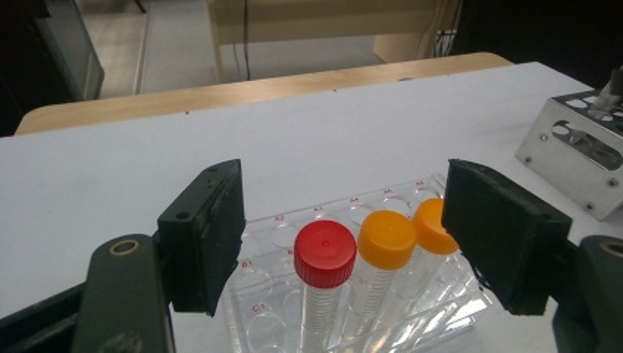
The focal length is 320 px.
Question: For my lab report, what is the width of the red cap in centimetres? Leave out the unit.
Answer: 1.9

